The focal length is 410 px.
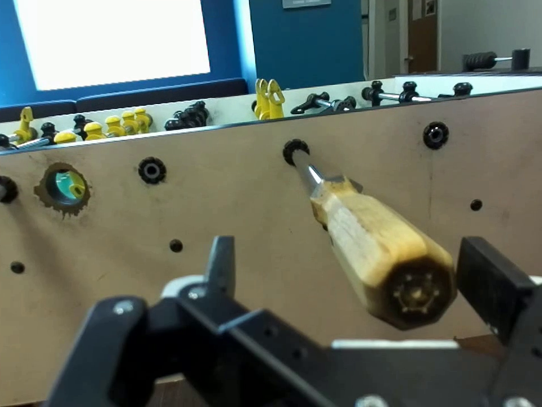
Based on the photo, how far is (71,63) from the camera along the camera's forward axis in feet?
7.79

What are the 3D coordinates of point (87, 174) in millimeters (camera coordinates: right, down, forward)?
(-180, -28, 405)

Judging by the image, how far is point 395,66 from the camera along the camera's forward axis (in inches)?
133.08

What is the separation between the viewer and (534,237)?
18.43 inches

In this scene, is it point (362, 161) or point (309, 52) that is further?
point (309, 52)

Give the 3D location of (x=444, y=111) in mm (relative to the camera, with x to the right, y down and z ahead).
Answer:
(174, -92, 419)

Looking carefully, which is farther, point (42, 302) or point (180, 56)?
point (180, 56)

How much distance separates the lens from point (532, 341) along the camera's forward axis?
0.293ft

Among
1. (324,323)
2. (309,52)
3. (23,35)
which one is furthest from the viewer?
(23,35)

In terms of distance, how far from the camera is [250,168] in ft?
1.37

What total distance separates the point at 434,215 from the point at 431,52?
135.24 inches

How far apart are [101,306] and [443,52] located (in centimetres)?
418.3

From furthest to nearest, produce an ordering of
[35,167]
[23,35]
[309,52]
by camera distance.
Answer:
[23,35], [309,52], [35,167]

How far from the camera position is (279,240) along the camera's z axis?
44.0 cm

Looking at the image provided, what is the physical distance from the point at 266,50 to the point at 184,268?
4.442ft

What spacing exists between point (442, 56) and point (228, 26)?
2.25m

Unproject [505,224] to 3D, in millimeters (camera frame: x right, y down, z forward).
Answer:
(258, 23, 460)

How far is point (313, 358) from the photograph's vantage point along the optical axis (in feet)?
0.27

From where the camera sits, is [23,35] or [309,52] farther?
[23,35]

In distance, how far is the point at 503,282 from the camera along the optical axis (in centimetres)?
12.9

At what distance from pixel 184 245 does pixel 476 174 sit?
1.038 ft

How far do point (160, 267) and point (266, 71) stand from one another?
4.410ft

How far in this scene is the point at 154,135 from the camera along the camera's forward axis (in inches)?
15.80
